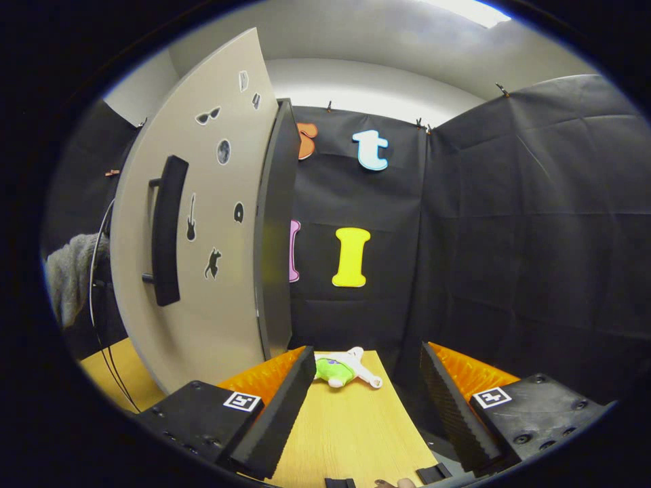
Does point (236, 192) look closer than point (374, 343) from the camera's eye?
Yes

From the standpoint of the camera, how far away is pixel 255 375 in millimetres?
96

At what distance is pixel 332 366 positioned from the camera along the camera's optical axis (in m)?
0.55

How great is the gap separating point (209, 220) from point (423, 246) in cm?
96.1

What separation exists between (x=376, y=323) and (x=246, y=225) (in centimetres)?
87.5

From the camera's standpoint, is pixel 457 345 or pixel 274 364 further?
pixel 457 345

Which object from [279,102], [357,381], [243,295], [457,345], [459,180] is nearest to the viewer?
[243,295]

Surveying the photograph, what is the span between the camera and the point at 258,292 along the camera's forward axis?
45.9cm

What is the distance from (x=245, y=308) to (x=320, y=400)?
38.6 centimetres

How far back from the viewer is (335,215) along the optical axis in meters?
0.97

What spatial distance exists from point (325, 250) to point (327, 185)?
1.110 feet

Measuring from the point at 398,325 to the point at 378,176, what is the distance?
87.5 cm

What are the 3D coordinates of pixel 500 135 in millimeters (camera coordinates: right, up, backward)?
(672, 520, -551)

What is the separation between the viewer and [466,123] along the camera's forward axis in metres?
0.73

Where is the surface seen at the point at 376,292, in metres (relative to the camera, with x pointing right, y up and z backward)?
(0.240, -0.267, -1.002)

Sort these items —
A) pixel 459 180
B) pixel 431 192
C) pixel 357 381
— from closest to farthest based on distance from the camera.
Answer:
pixel 357 381 → pixel 459 180 → pixel 431 192

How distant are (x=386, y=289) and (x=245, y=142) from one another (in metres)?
0.93

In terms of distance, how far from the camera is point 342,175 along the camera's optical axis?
97.3 centimetres

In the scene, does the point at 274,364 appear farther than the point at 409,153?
No

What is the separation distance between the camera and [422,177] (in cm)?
101.0

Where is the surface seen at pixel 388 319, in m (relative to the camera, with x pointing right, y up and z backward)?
(0.313, -0.441, -1.011)

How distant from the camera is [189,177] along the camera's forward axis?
8.13 inches

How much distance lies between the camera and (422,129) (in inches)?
39.98
